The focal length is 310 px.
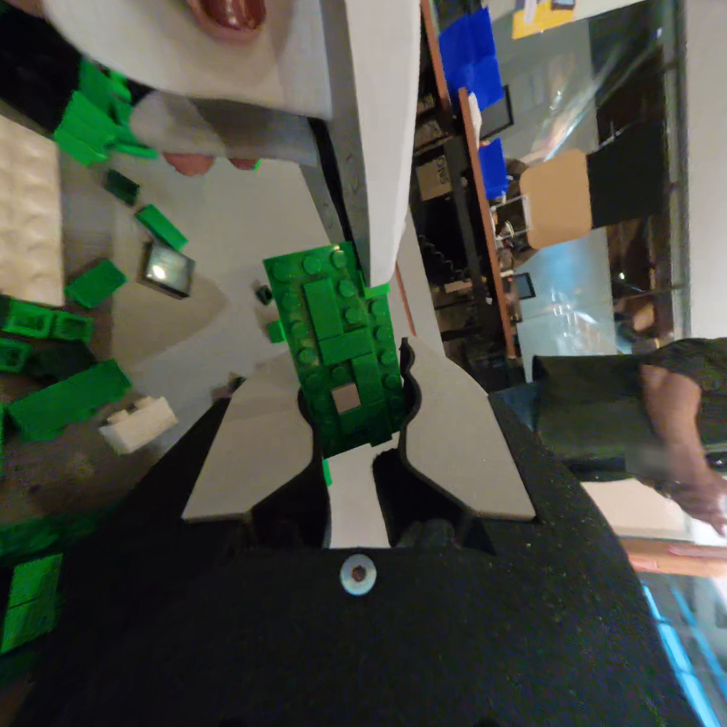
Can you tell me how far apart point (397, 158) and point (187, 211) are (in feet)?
0.341

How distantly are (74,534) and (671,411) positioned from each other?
1072mm

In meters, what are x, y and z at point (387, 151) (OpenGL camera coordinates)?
(0.005, 0.044, -0.063)

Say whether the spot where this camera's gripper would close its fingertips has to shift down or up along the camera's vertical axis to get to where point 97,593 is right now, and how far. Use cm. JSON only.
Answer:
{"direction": "down", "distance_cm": 4.8}

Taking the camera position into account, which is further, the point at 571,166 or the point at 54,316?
the point at 571,166

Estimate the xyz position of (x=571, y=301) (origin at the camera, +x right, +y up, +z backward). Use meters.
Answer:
(2.270, 0.670, -3.321)

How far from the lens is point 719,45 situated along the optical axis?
233.6 centimetres

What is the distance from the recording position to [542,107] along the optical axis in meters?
2.912

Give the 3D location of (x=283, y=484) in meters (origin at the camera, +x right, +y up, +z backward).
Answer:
(-0.018, -0.027, -0.067)

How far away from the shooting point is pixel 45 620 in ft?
0.227

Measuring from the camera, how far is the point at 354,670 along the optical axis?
1.59 inches

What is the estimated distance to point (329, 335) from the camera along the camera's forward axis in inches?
3.42

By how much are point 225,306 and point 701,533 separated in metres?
5.647

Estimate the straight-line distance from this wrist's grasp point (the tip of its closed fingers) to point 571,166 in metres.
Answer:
1.577

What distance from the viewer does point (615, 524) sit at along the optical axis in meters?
3.951

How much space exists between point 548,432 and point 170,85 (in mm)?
1040

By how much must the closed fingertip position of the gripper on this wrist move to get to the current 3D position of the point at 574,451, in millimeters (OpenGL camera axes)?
(601, -259, -724)

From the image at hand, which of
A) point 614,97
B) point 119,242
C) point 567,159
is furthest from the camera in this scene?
point 614,97

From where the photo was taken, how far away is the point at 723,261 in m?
2.754

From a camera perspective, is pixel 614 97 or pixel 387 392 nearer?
pixel 387 392

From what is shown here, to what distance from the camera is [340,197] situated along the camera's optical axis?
88mm

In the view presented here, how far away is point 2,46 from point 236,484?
0.421 feet

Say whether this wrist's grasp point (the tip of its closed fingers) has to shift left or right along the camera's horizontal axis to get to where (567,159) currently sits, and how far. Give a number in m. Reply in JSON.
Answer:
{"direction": "right", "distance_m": 0.821}

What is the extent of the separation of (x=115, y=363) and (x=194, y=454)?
40 millimetres

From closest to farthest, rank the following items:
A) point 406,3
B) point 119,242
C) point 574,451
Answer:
point 406,3 < point 119,242 < point 574,451

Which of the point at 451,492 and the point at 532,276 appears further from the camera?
the point at 532,276

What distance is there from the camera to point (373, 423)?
0.330 feet
